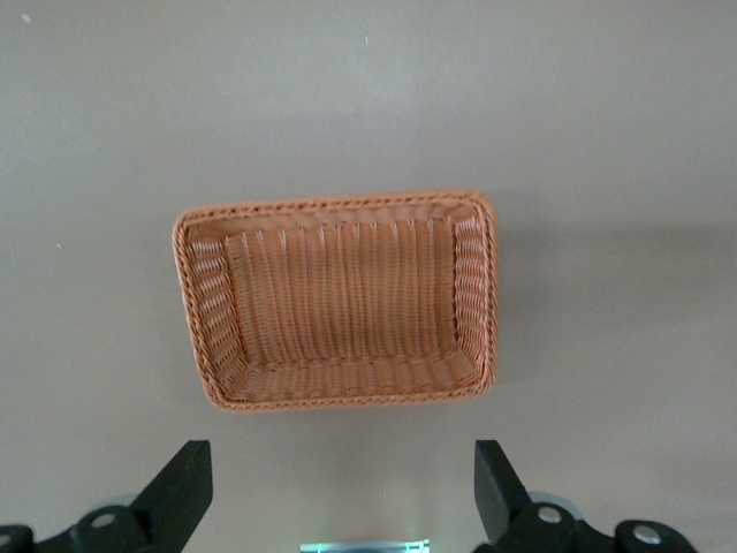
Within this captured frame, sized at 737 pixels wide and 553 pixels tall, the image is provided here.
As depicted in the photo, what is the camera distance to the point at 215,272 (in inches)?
20.48

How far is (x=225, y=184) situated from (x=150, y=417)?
0.330m

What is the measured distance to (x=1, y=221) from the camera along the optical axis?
1.726ft

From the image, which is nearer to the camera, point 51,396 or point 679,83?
point 679,83

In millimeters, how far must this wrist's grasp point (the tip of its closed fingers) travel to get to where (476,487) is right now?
48

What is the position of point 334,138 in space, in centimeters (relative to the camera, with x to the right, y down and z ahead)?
(-4.2, -16.1, 50.2)

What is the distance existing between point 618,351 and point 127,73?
2.198ft

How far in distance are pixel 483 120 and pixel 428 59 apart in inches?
3.47

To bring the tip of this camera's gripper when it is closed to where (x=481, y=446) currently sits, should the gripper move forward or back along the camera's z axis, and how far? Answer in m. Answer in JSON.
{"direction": "back", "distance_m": 0.023}

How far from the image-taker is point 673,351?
56.8cm

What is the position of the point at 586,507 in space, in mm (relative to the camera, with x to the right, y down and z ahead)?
(306, 322, 631)

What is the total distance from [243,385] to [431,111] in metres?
0.391

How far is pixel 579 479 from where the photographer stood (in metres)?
0.619

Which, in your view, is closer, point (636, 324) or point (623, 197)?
point (623, 197)

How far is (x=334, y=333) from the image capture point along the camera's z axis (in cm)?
55.7

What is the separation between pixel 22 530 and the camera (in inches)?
3.87

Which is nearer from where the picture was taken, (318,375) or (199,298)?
(199,298)

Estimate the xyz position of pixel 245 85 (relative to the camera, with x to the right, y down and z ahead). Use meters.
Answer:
(-0.138, -0.215, 0.487)

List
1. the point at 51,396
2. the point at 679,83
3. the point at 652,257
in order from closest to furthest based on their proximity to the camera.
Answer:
1. the point at 679,83
2. the point at 652,257
3. the point at 51,396

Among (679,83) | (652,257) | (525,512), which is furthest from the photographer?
(652,257)

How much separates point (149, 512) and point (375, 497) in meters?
0.571

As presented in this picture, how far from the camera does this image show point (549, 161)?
1.665 ft

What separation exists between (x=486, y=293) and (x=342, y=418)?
259 mm

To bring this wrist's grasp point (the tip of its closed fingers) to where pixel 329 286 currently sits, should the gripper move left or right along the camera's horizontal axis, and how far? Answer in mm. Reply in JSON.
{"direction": "left", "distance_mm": 41}

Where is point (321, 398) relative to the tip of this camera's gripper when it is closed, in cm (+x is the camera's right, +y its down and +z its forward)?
(-4.8, 7.4, 35.8)

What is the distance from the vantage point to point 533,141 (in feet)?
1.645

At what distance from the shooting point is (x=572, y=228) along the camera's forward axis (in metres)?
0.527
